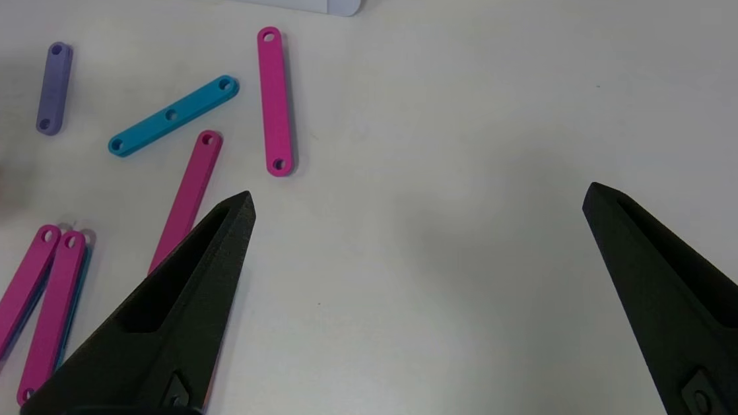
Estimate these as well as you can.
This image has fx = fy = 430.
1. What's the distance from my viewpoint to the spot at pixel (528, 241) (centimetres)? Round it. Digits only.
30
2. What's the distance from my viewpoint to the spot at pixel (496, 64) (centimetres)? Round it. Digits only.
34
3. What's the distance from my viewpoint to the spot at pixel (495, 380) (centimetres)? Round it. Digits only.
28
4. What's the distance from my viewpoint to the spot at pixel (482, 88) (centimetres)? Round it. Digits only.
33
